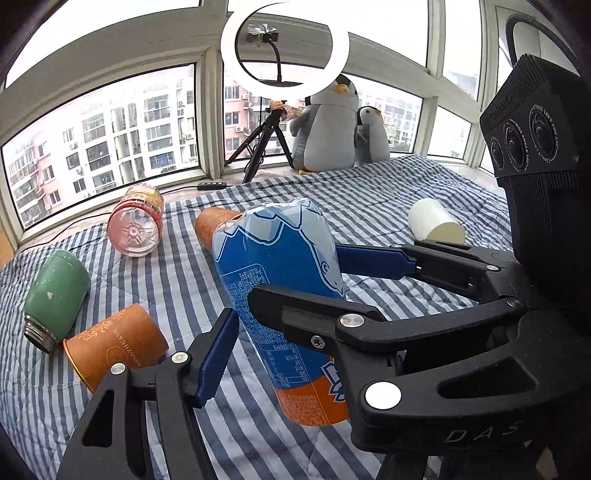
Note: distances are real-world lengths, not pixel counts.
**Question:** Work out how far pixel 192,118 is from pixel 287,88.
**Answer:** approximately 0.256 m

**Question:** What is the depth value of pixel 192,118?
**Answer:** approximately 0.460 m

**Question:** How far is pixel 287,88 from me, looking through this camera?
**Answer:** approximately 0.383 m

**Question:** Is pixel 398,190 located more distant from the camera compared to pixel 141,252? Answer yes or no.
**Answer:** yes

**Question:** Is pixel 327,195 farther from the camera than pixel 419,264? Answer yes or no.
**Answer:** yes

